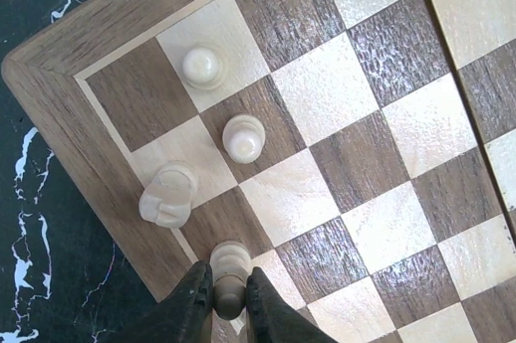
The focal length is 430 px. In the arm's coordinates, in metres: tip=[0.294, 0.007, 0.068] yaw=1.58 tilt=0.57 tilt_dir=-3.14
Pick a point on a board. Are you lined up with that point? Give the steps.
Board: at (434, 201)
Going straight down, the gripper lands at: (228, 269)
Offset right in the image ≈ 0.081 m
Offset up in the image ≈ 0.019 m
Image right, in the arm's axes = (cos(yaw), sin(yaw)) = (cos(1.58), sin(1.58)) = (-0.009, 1.000)
Image up, in the arm's axes = (-sin(yaw), cos(yaw)) = (-1.000, -0.009)
Move = offset right * image right + offset up * image up = 0.081 * (-0.009, 1.000) + 0.019 * (-1.000, -0.009) = (-0.020, 0.081) m
Goal = tip + move = (0.294, 0.007) + (-0.020, 0.081) = (0.274, 0.088) m
Distance to move = sqrt((-0.020)^2 + 0.081^2) = 0.083 m
Lined up (within 0.02 m)? 0.083 >= 0.02, so no
